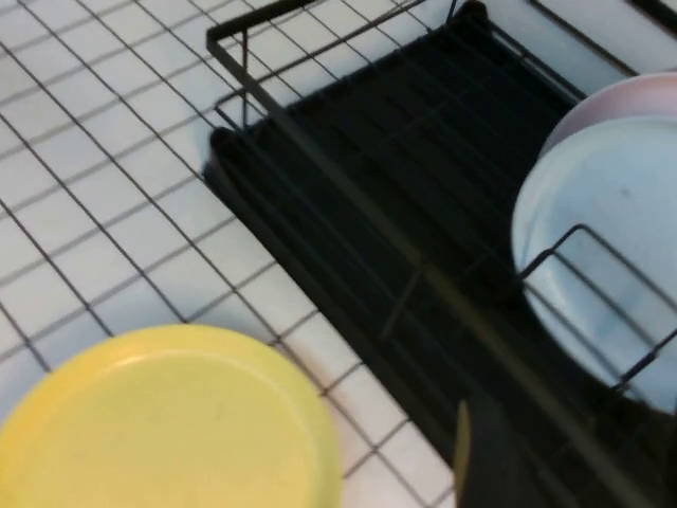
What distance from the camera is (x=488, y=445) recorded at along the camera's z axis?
9.3cm

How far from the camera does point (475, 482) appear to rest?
0.276ft

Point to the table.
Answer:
(96, 159)
